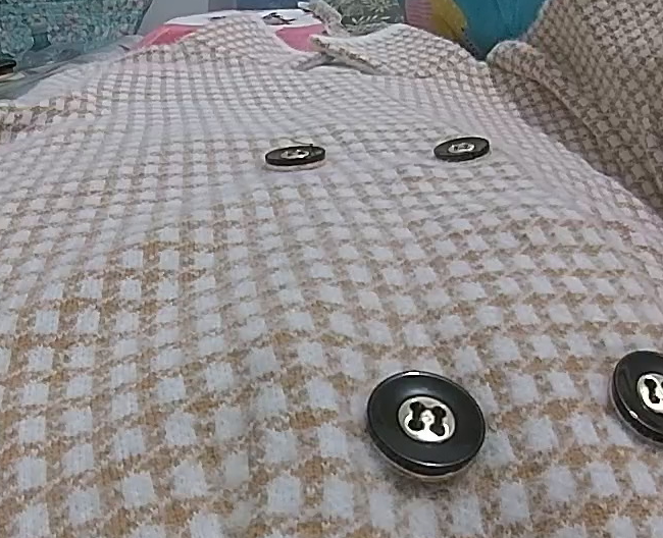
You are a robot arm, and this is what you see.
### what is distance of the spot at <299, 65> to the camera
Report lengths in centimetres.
Roughly 52.0 centimeters

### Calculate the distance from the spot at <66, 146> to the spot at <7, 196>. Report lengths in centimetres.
Roughly 7.3 centimeters

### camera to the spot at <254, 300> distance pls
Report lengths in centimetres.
Roughly 17.4 centimeters

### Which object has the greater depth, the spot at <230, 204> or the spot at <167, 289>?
The spot at <230, 204>

